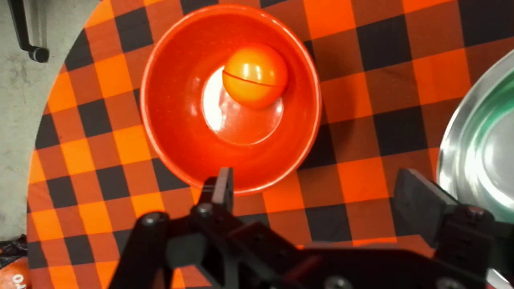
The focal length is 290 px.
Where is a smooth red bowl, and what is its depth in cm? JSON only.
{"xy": [200, 41], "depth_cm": 27.5}
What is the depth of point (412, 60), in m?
0.26
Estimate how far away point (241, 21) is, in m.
0.24
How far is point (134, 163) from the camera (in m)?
0.35
